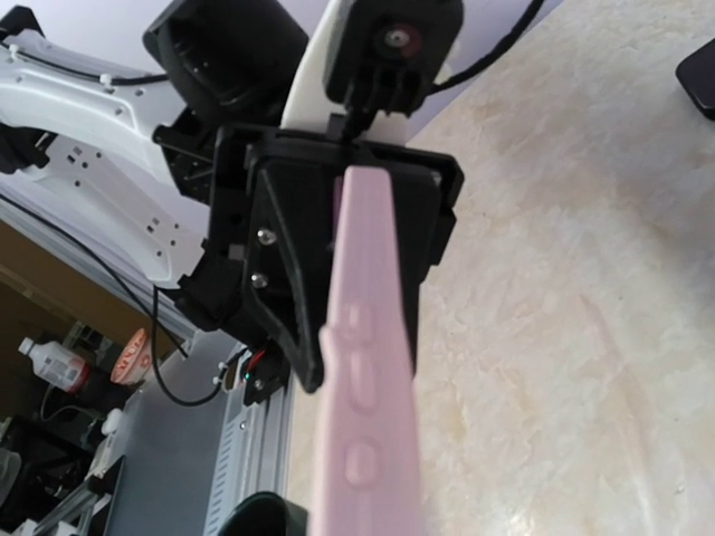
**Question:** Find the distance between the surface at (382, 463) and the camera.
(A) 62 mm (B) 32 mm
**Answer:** (A) 62 mm

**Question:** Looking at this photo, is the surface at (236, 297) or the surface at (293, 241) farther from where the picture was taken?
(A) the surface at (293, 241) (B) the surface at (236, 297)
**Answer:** (B) the surface at (236, 297)

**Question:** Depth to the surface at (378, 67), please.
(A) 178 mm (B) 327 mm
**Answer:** (A) 178 mm

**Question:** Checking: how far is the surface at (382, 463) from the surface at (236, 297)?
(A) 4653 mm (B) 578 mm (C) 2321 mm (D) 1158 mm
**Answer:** (B) 578 mm

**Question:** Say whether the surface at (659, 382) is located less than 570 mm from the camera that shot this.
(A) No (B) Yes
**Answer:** (B) Yes

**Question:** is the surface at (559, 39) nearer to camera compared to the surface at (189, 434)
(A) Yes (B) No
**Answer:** (A) Yes

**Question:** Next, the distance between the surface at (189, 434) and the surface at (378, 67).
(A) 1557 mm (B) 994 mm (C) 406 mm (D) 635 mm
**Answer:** (D) 635 mm

